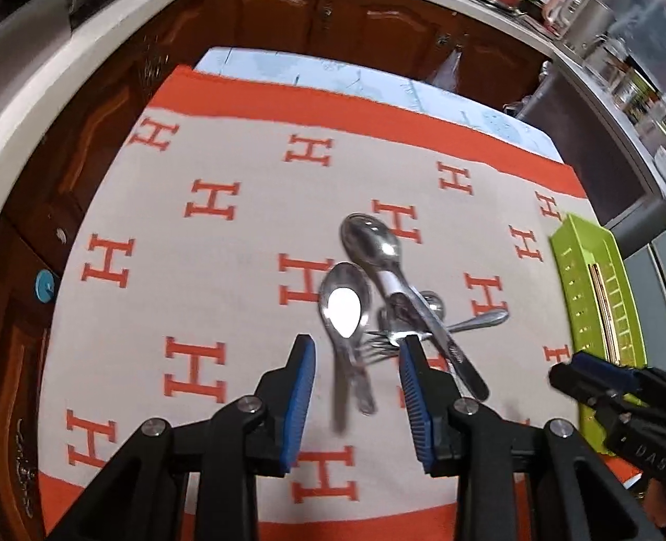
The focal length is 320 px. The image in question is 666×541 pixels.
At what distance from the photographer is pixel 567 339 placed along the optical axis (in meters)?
0.29

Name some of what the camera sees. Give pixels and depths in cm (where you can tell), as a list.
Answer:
- small table [355, 72]: 43.2 cm
- white counter [15, 129]
- steel counter [616, 156]: 55.4 cm
- orange-and-cream H-pattern cloth [187, 234]: 25.0 cm
- fork [381, 342]: 24.5 cm

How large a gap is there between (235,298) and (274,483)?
13.9 cm

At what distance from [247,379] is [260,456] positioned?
156 millimetres

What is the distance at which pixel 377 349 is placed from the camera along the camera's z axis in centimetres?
24.1

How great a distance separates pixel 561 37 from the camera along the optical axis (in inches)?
27.64

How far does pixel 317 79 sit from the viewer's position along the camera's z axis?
40.0 cm

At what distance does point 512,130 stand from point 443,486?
55.3 centimetres

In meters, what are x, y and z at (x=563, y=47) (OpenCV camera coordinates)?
(0.814, -0.807, 0.713)

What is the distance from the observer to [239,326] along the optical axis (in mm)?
227

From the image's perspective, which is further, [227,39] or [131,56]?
[227,39]

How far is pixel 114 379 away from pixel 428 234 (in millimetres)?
304

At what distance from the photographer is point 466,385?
0.784 feet

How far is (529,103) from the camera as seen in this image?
0.87 metres

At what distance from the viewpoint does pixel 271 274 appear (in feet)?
0.82

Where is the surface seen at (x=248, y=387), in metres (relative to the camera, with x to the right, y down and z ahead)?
(-0.060, 0.081, 0.209)

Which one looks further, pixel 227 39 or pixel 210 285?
pixel 227 39

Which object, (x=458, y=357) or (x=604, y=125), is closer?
(x=458, y=357)
